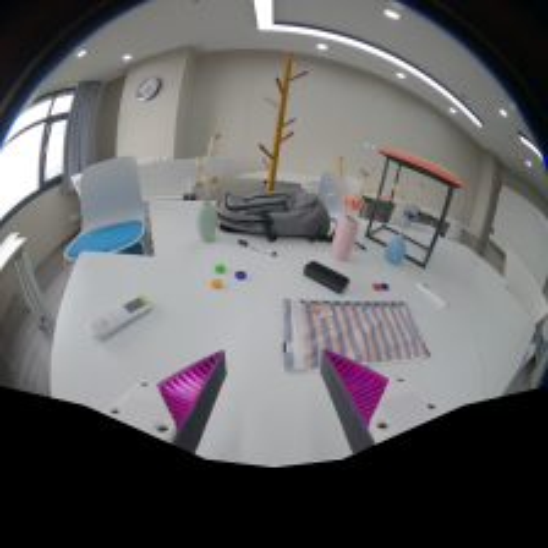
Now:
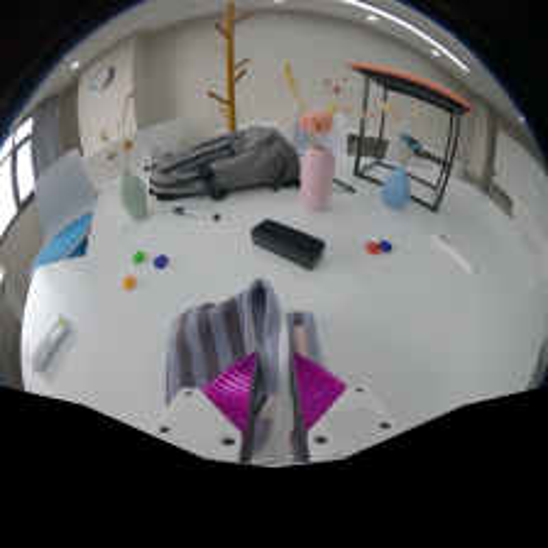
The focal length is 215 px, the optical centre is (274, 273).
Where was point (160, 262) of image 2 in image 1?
[240, 275]
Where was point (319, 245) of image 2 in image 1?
[346, 281]
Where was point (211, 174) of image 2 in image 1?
[270, 221]
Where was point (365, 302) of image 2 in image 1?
[372, 315]
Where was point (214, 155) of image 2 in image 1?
[272, 207]
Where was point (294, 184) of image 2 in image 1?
[325, 239]
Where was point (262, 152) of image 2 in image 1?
[307, 213]
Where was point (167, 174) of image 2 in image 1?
[234, 212]
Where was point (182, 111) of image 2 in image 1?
[216, 146]
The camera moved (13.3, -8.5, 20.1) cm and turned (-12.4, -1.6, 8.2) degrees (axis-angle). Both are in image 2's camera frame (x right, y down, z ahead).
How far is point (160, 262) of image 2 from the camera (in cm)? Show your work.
In image 1: (240, 275)
Lens distortion: too large to triangulate
Depth by eye ≈ 35.6 cm
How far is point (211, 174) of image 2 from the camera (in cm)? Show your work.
In image 1: (270, 221)
Lens distortion: too large to triangulate
Depth by eye ≈ 49.7 cm
